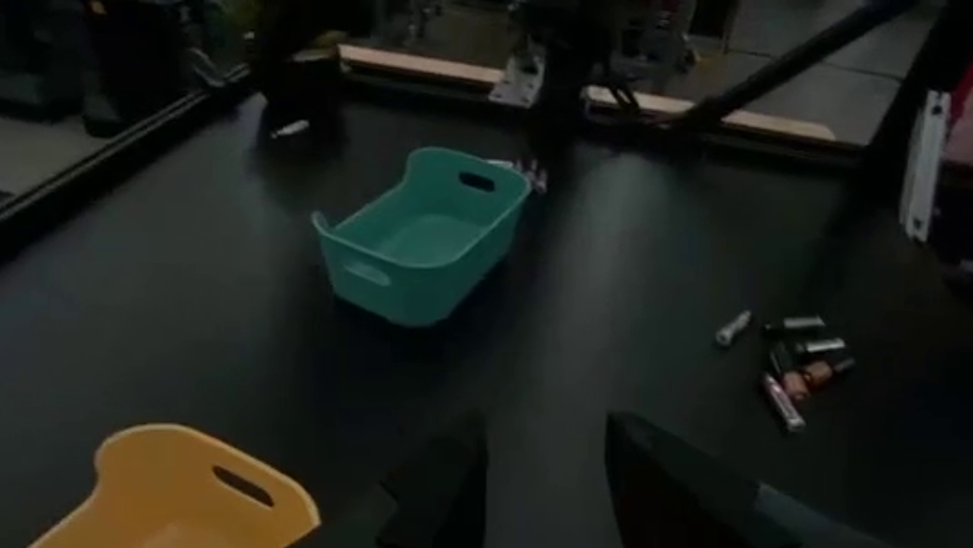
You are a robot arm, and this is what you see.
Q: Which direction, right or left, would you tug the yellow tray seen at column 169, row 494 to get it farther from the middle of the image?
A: left
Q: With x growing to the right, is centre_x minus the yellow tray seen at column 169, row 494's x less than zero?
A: no
